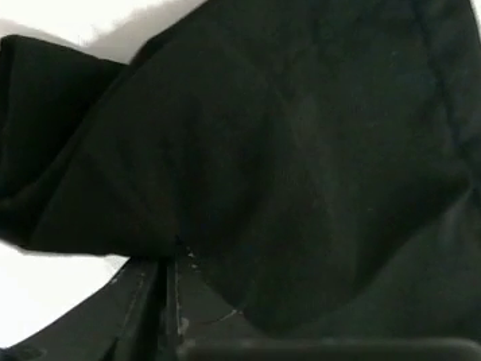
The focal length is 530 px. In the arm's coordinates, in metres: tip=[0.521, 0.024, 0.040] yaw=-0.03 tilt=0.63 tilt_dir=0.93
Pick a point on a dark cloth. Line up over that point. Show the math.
Dark cloth: pixel (302, 140)
Spot straight below the gripper: (159, 238)
Error right in the picture ≈ 0.051 m
Error up in the picture ≈ 0.024 m
Picture right, in the arm's axes = (cos(yaw), sin(yaw)) = (cos(-0.03), sin(-0.03)) = (1.000, -0.030)
Picture up, in the arm's axes = (-sin(yaw), cos(yaw)) = (0.030, 1.000)
Move = error right × picture right + error up × picture up = 0.051 × (1.000, -0.030) + 0.024 × (0.030, 1.000) = (0.052, 0.022) m
New position = tip + move = (0.521, 0.024) + (0.052, 0.022) = (0.573, 0.046) m
Distance to move = √(0.052² + 0.022²) = 0.056 m
Lined up before moving (within 0.02 m)? 0.056 ≥ 0.02, so no
